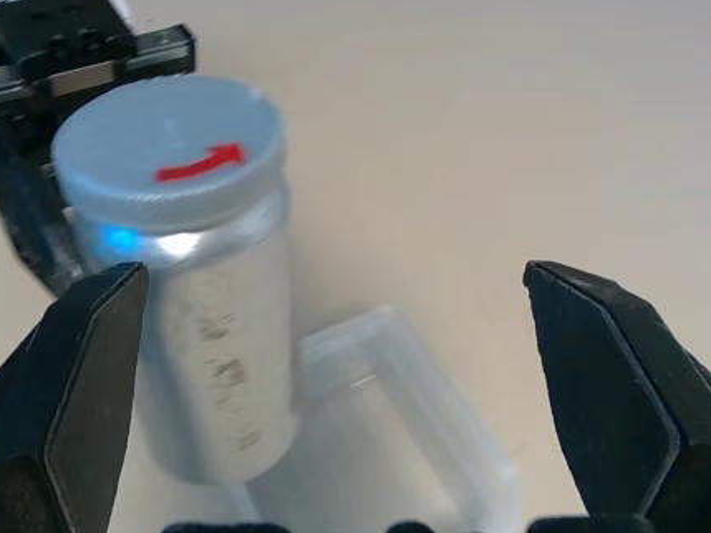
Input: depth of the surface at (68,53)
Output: 0.183m
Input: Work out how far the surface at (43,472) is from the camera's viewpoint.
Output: 0.074m
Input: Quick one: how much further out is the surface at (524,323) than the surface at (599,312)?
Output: 0.265m
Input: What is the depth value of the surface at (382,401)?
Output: 0.329m
